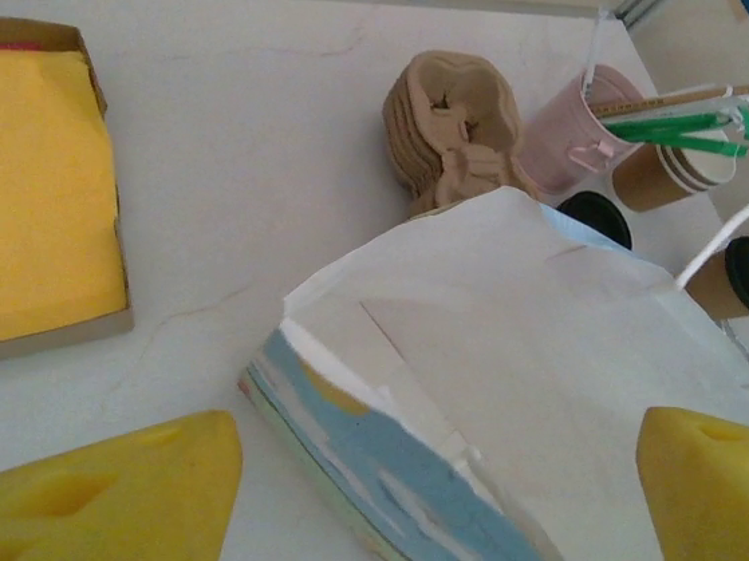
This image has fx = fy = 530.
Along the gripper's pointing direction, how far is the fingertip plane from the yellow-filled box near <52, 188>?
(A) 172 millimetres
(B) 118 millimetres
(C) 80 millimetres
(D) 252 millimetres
D
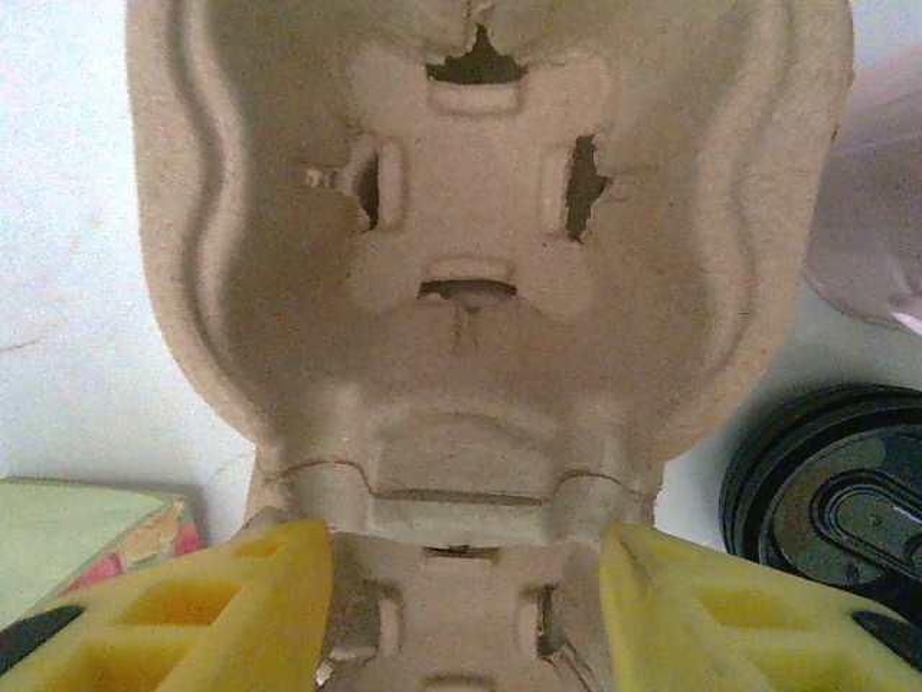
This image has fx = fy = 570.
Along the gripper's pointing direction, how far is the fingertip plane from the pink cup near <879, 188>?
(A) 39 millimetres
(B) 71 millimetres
B
